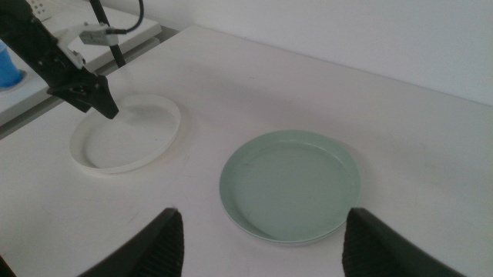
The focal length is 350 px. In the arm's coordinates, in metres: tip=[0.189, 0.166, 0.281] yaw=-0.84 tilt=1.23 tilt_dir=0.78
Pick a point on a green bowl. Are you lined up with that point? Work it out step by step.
Green bowl: at (289, 183)
Going straight down, the gripper lands: below the picture
Offset right in the picture ≈ 0.014 m
Offset up in the picture ≈ 0.256 m
Picture right, in the arm's axes = (cos(yaw), sin(yaw)) = (cos(-0.84), sin(-0.84)) = (0.667, -0.745)
Picture up, in the arm's axes = (-sin(yaw), cos(yaw)) = (0.745, 0.667)
Move = offset right × picture right + offset up × picture up = 0.014 × (0.667, -0.745) + 0.256 × (0.745, 0.667) = (0.200, 0.160) m
Target = tip + move = (0.189, 0.166) + (0.200, 0.160) = (0.389, 0.326) m
Distance to move = √(0.200² + 0.160²) = 0.256 m
Lined up (within 0.02 m)? 0.256 ≥ 0.02, so no
